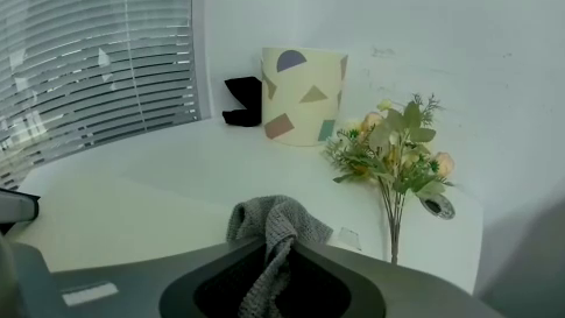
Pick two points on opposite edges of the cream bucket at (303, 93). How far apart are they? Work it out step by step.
True size ~ 17.8 cm
Edges: (300, 146), (304, 49)
Apparent size = sqrt((304 - 300)**2 + (146 - 49)**2) = 97 px
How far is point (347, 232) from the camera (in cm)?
18.8
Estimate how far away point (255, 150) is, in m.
0.33
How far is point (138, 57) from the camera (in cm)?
32.1
